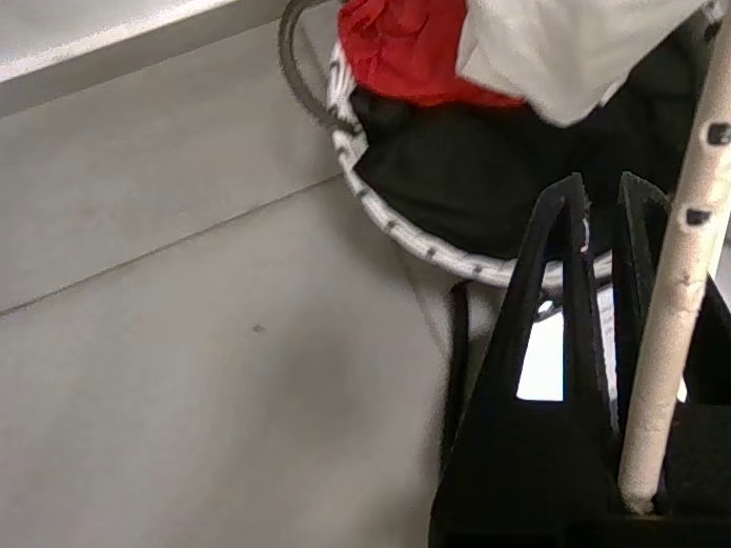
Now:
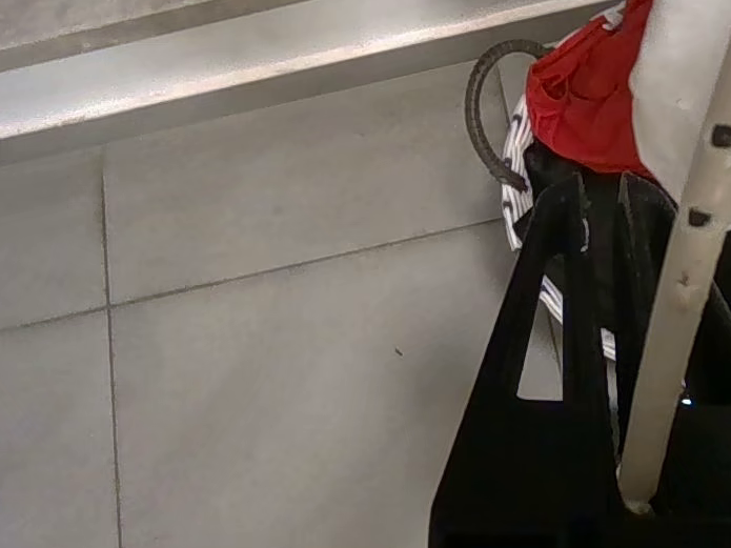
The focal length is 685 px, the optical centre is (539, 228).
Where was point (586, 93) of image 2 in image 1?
[398, 30]
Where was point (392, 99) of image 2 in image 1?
[194, 73]
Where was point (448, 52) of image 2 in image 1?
[247, 14]
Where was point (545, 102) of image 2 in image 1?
[360, 45]
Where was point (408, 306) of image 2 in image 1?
[258, 281]
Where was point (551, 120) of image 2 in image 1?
[370, 61]
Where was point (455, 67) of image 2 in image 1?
[259, 30]
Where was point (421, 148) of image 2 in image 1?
[237, 120]
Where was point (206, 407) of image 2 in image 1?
[54, 434]
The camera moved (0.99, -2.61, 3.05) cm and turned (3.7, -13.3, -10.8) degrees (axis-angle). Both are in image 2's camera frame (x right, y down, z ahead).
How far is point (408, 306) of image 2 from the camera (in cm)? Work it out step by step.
Same point in image 1: (258, 281)
Lens distortion: small
Without the rotation = (258, 281) rotated by (-3.7, 13.3, 10.8) degrees = (420, 285)
Shift in y = 285 - 306 = -21 px
Pixels from centre = 285 - 228 = 57 px
Depth = (focal length * move down - pixels from centre * move ahead) / shift = (685 * (-2.61) - 57 * 3.05) / (-21) = (-1787.85 - 173.85) / (-21) = -1961.7 / (-21) = 93.4 cm
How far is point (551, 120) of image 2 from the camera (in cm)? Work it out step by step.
Same point in image 1: (370, 61)
Lens distortion: small
Without the rotation = (370, 61) rotated by (-3.7, 13.3, 10.8) degrees = (561, 98)
Shift in y = 98 - 120 = -22 px
Pixels from centre = 98 - 228 = -130 px
Depth = (focal length * move down - pixels from centre * move ahead) / shift = (685 * (-2.61) - (-130) * 3.05) / (-22) = (-1787.85 - (-396.5)) / (-22) = -1391.35 / (-22) = 63.2 cm
